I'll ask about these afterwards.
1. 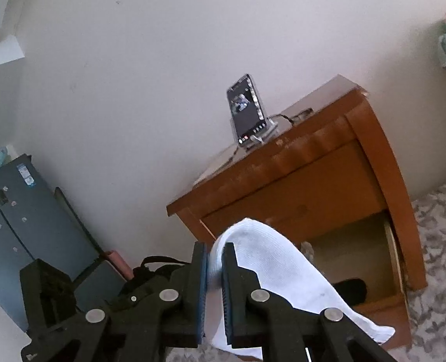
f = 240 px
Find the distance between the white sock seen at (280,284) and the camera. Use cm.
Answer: around 13.3 centimetres
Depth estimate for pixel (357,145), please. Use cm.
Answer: around 33.7 centimetres
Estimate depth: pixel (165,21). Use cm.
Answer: around 70.2 centimetres
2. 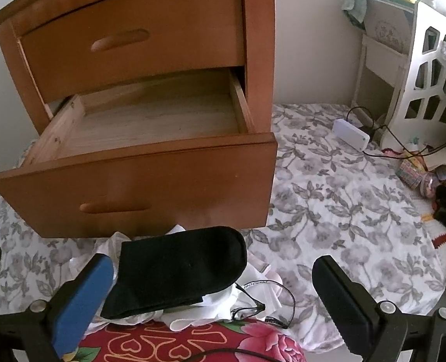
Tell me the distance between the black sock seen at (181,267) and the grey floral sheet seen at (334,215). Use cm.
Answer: around 35.8 centimetres
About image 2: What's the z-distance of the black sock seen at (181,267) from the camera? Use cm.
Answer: around 24.1 centimetres
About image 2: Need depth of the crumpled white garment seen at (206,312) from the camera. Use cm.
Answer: around 22.9 centimetres
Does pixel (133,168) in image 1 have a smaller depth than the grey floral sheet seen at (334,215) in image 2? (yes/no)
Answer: no
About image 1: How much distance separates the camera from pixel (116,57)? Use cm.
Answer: around 83.9 centimetres
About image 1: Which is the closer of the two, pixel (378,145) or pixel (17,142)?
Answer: pixel (378,145)
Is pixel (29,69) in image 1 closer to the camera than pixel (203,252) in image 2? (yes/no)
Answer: no
